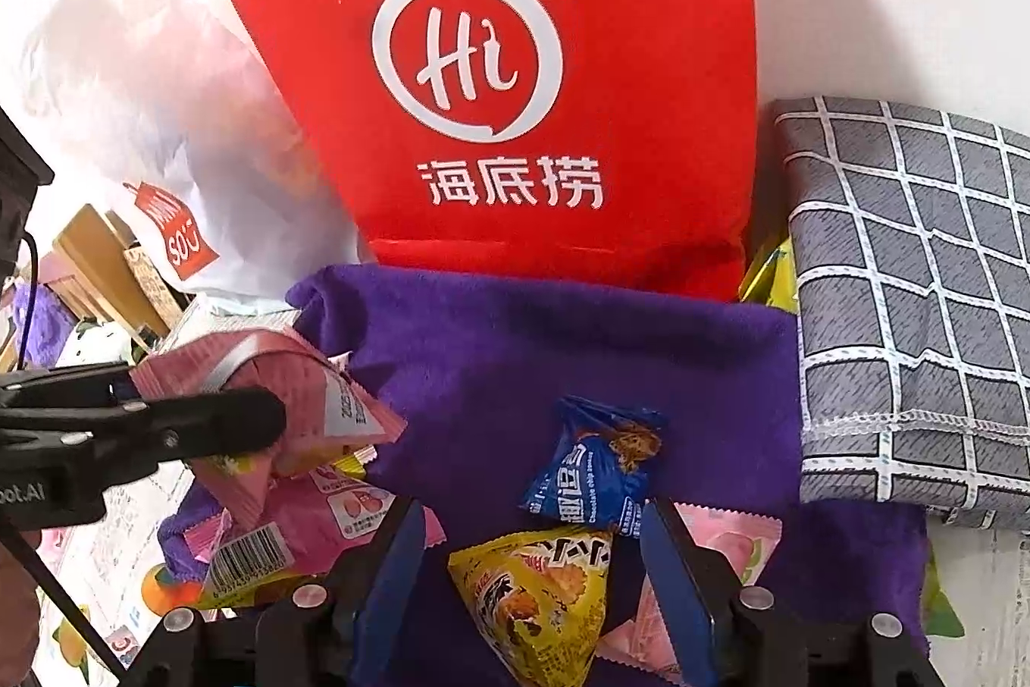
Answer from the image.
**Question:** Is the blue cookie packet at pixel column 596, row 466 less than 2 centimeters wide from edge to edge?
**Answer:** no

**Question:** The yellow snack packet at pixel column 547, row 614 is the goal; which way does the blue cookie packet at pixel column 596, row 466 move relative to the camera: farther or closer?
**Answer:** closer

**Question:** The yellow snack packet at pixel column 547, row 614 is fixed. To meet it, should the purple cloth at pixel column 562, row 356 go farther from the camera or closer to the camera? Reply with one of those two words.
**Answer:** closer

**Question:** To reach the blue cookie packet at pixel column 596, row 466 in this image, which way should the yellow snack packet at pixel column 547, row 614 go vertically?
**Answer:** up

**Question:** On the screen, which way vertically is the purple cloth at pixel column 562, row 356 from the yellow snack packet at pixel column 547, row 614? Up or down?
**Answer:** up

